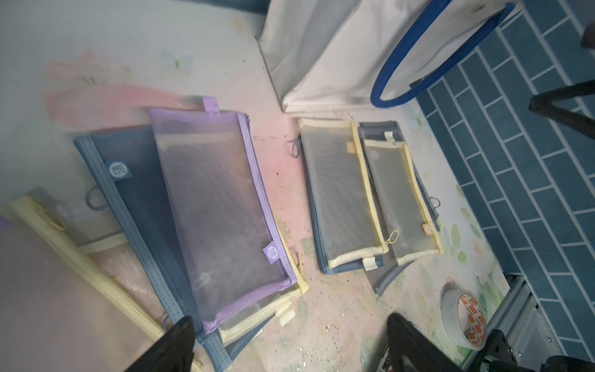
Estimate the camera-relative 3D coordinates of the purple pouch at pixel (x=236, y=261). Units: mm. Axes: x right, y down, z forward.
(-62, 67, 240)
